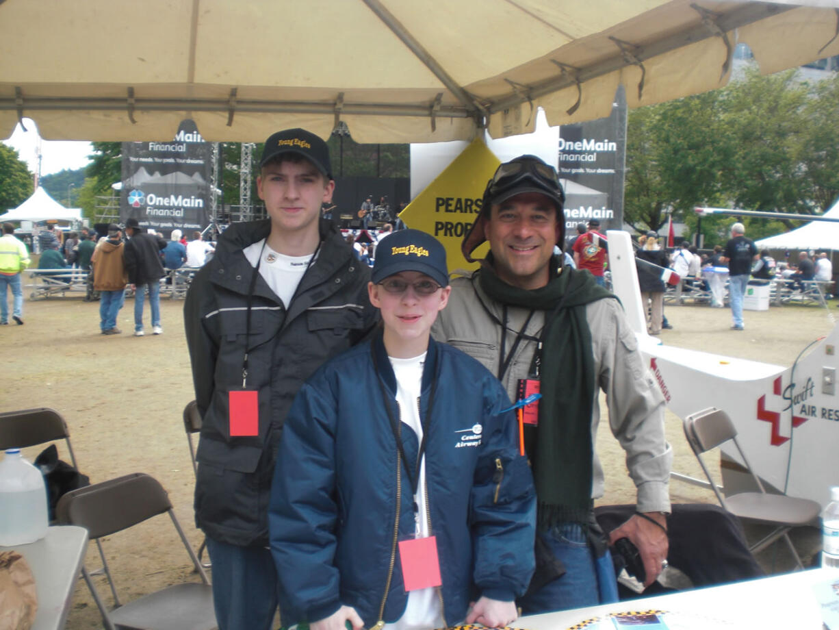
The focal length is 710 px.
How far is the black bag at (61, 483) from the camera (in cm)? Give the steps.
Edges: (89, 478), (49, 520)
True size ≈ 27.3 cm
Size in pixels = √((89 − 49)² + (520 − 478)²) = 58 px
Depth = focal length × true size / size in pixels = 710 × 27.3 / 58 = 334.2 cm
